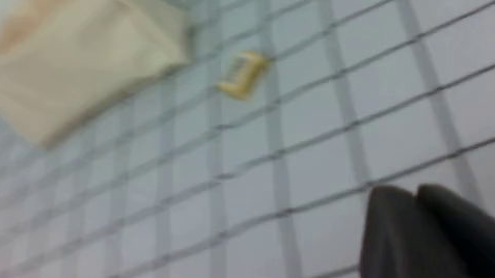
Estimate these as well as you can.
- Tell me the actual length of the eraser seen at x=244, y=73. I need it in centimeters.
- about 3.8 cm
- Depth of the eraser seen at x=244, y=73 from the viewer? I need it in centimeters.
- about 44.2 cm
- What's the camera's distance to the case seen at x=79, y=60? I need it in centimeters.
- about 48.7 cm
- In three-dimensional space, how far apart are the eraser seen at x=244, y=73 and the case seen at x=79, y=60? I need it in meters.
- about 0.130 m
